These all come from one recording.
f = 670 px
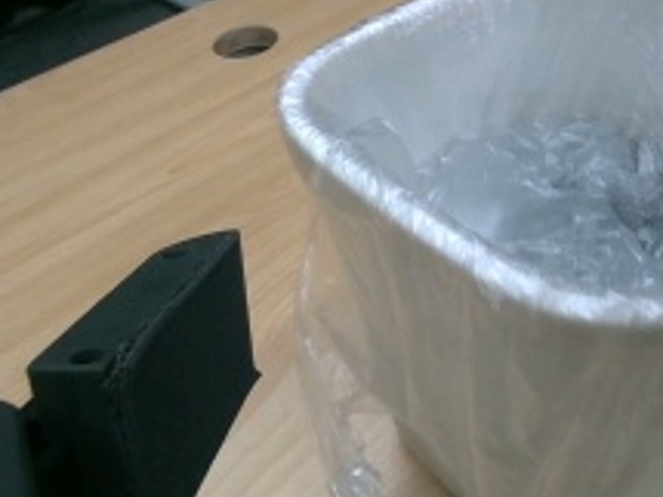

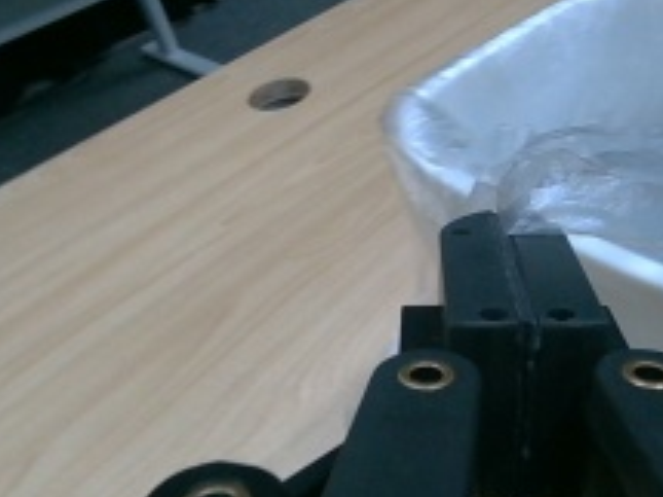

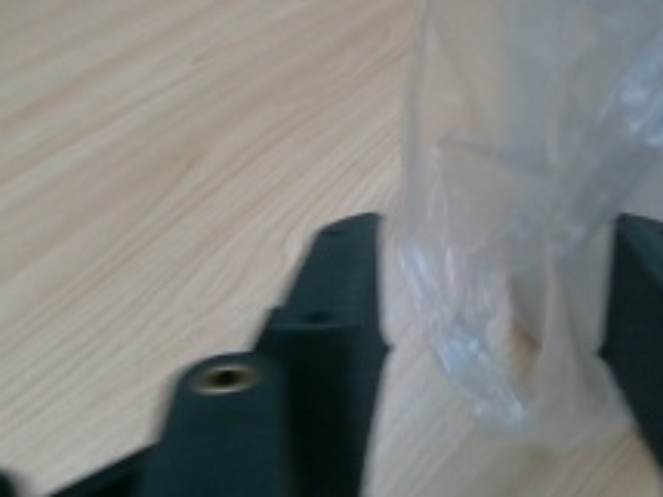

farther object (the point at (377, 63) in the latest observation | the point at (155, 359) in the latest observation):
the point at (377, 63) in the latest observation
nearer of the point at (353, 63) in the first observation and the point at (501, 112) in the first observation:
the point at (353, 63) in the first observation
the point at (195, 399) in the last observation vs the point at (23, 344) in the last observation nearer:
the point at (195, 399) in the last observation
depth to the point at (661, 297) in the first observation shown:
0.107 m
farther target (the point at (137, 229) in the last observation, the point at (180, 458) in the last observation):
the point at (137, 229) in the last observation
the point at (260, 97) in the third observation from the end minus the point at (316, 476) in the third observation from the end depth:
0.205 m
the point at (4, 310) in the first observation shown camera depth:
0.364 m
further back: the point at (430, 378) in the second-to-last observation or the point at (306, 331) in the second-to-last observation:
the point at (306, 331) in the second-to-last observation
